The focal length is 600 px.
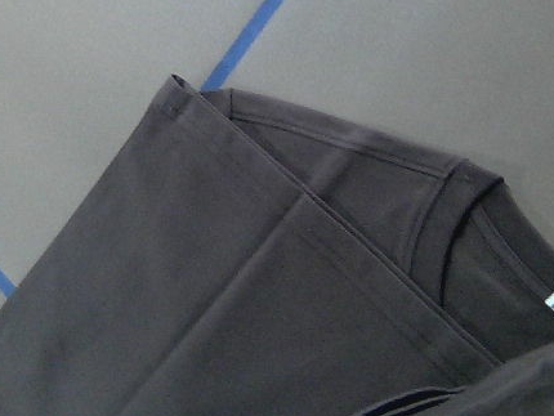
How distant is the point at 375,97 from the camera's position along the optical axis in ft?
1.054

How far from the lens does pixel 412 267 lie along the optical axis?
31.5 centimetres

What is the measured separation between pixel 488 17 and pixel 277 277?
0.179m

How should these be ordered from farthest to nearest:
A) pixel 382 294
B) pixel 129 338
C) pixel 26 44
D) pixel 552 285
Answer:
1. pixel 26 44
2. pixel 129 338
3. pixel 382 294
4. pixel 552 285

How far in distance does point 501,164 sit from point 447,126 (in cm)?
3.3

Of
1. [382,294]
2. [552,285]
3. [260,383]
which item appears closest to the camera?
[552,285]

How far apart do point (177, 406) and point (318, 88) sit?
20.5cm

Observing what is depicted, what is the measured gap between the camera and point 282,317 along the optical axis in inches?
13.30

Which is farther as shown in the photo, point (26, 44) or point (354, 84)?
point (26, 44)

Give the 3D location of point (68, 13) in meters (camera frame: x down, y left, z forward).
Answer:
(-0.127, 0.136, 0.384)

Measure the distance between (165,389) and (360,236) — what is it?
151 mm

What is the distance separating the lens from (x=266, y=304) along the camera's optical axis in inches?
13.42

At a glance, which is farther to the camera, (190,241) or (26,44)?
(26,44)

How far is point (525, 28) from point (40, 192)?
306mm

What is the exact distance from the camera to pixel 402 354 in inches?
12.47

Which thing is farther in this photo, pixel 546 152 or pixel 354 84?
pixel 354 84

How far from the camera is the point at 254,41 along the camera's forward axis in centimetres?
34.3

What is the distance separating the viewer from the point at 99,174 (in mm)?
377

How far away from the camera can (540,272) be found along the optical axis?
29.6cm

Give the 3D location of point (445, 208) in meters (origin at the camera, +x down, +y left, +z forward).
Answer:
(0.000, -0.087, 0.311)

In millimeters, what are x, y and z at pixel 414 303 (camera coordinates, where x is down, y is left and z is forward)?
(50, -72, 315)

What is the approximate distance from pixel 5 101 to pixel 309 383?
10.69 inches

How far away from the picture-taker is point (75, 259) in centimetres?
38.2
